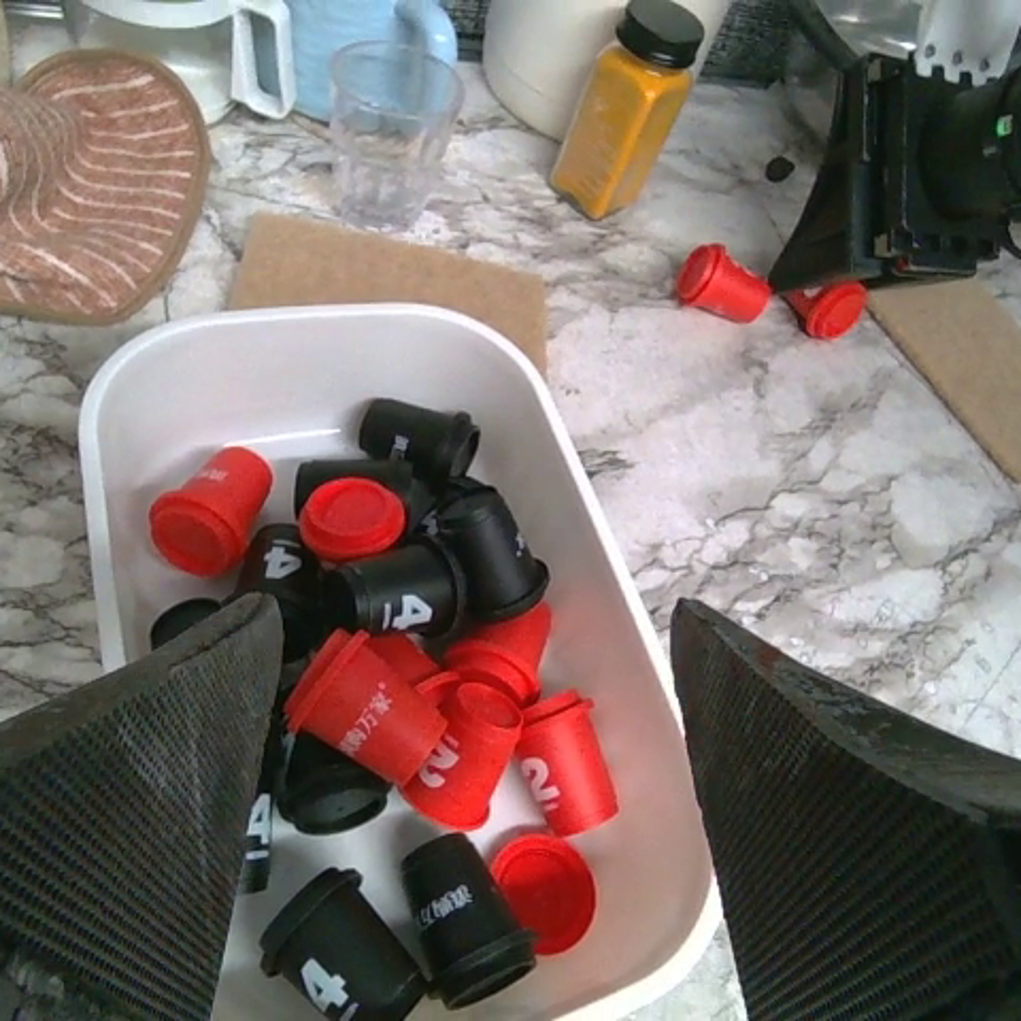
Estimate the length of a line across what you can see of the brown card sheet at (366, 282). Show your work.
True span ≈ 14.8 cm
Endpoints: (242, 257), (544, 319)
Span in pixels = √((544 − 242)² + (319 − 257)²) = 308 px
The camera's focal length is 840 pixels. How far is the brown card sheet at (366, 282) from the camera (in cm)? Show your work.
Distance = focal length × true span ÷ span in pixels = 840 × 14.8 ÷ 308 = 40.4 cm
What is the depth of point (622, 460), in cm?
39.2
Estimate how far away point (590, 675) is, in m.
0.296
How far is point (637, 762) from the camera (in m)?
0.275
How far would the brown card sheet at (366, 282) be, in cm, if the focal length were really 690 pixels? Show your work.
Distance = focal length × true span ÷ span in pixels = 690 × 14.8 ÷ 308 = 33.2 cm
